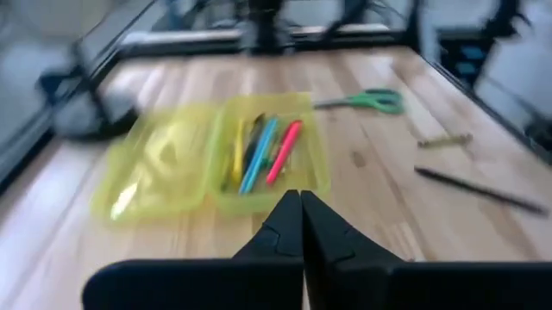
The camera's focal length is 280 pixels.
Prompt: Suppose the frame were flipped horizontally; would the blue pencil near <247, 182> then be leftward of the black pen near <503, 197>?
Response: no

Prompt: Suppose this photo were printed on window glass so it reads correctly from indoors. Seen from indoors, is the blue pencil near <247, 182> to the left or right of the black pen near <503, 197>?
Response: left

